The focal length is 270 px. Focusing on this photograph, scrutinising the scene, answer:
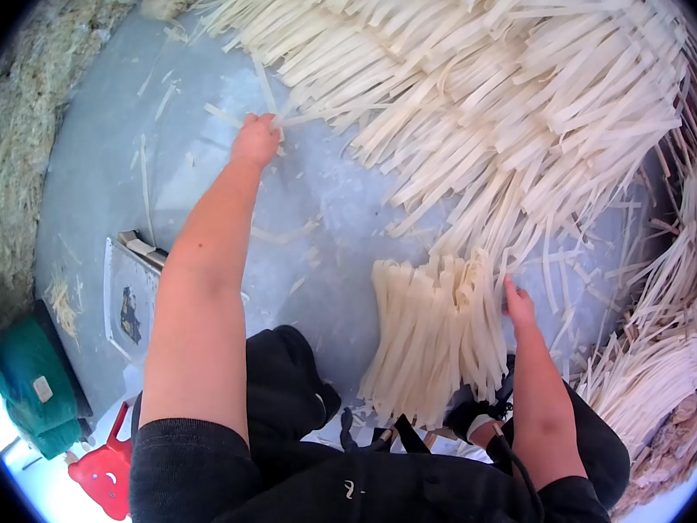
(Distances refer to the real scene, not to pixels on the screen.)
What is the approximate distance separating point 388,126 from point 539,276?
464mm

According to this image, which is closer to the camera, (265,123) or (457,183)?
(265,123)

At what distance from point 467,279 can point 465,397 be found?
1.227ft

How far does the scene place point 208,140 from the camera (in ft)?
1.618

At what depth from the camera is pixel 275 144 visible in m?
0.397

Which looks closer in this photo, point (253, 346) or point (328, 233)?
point (253, 346)

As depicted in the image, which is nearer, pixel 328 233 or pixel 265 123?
pixel 265 123

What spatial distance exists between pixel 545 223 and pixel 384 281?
356 millimetres

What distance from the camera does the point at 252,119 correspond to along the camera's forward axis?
0.391 m

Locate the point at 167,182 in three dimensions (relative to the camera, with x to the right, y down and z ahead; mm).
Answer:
(-442, -188, 520)

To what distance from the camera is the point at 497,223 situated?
1.522 feet

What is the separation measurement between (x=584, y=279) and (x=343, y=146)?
2.191 ft

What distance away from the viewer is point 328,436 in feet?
2.052

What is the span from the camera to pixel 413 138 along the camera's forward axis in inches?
17.57

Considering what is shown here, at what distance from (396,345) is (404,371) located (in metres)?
0.062

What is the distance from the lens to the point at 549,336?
0.518 meters

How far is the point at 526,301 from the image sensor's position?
44.2cm

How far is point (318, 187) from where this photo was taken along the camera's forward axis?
499mm

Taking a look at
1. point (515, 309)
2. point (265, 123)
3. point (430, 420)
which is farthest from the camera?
point (430, 420)

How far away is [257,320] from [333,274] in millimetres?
208

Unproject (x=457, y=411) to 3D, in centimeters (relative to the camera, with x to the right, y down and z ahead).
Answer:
(28.5, 40.3, 58.9)

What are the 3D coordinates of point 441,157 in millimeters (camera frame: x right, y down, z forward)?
(171, -192, 448)

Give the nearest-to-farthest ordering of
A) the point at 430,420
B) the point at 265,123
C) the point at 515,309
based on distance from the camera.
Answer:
the point at 265,123 < the point at 515,309 < the point at 430,420
